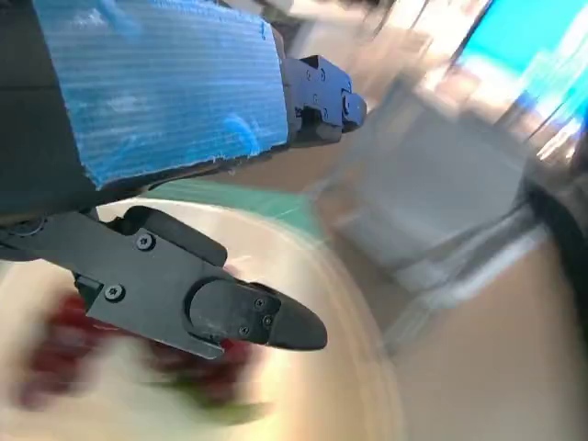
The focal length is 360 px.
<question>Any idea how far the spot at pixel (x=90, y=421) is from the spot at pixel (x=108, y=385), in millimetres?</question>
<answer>Straight line: 22 millimetres.</answer>
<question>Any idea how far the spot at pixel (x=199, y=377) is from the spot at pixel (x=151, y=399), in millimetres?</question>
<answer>Straight line: 33 millimetres.</answer>
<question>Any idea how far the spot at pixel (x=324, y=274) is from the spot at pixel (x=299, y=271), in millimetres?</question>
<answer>Straight line: 23 millimetres.</answer>
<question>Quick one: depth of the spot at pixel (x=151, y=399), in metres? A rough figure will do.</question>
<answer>That's 0.23 metres.</answer>
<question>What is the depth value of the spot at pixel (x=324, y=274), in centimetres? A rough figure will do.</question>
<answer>30 centimetres or so.</answer>
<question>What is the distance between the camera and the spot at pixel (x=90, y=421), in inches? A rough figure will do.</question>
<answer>8 inches.</answer>
